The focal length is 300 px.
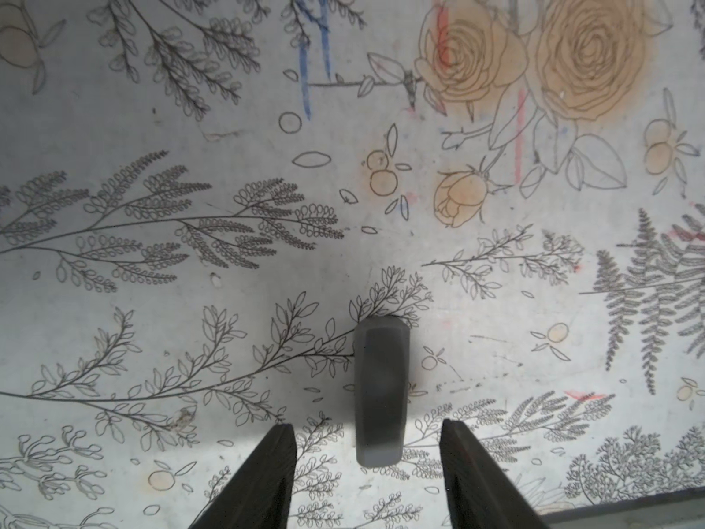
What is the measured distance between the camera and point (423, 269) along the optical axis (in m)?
0.101

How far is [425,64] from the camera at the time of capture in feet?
0.277

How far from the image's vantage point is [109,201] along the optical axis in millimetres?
87

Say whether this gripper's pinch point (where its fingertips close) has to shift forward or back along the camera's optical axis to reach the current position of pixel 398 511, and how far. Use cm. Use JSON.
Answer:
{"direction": "forward", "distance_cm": 3.4}

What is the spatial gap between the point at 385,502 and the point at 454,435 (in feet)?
0.226

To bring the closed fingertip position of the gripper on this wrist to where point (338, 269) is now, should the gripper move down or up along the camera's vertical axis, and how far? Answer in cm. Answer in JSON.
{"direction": "up", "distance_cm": 4.9}

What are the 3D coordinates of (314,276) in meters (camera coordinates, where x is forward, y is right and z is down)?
(0.098, -0.012, 0.004)

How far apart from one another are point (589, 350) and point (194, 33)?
167 millimetres

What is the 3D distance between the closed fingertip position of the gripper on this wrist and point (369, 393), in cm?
1.2

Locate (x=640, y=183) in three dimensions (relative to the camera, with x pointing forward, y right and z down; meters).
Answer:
(0.100, 0.100, -0.026)

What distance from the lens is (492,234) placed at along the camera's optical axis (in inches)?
3.93

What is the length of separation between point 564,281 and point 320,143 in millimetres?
98

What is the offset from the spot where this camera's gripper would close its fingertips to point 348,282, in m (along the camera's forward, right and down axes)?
(0.004, -0.004, -0.044)

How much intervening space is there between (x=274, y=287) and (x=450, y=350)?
0.067 metres

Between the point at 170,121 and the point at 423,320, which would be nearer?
the point at 170,121

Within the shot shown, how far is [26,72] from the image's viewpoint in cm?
7.7

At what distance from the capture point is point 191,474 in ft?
0.372

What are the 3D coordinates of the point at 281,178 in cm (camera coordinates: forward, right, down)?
(8.9, -2.1, -2.4)

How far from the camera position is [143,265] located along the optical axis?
92mm

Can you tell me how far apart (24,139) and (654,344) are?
0.224m

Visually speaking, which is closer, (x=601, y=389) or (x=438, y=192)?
(x=438, y=192)

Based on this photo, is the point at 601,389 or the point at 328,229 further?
the point at 601,389

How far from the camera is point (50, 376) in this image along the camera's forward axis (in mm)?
99

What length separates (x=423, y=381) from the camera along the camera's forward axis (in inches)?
4.43
